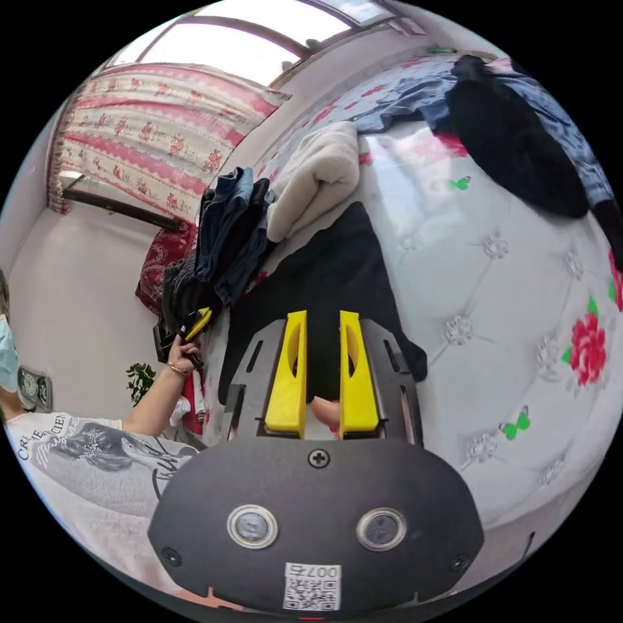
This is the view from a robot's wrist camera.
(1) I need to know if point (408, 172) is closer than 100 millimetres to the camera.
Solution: no
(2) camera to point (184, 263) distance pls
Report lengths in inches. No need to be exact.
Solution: about 25 inches
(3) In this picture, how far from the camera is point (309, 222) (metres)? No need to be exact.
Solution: about 0.38 metres
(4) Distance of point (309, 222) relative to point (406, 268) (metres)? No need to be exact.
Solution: about 0.26 metres
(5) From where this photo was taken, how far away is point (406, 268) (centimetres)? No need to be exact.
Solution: about 21 centimetres
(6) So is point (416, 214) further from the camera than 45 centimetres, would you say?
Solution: no
